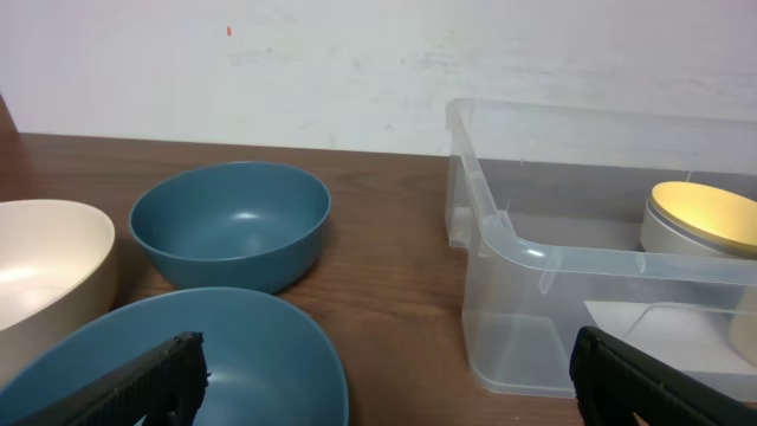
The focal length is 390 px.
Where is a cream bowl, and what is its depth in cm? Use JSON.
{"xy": [46, 272], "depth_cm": 33.1}
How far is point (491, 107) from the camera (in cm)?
40.4
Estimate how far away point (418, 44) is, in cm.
53.0
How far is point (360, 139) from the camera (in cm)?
60.5
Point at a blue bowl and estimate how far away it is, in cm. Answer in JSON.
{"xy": [231, 225], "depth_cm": 40.4}
